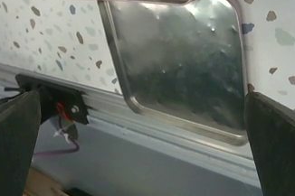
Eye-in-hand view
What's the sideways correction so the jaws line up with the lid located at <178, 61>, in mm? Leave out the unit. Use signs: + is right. +41
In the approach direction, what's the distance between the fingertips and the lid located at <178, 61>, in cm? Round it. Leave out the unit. 18
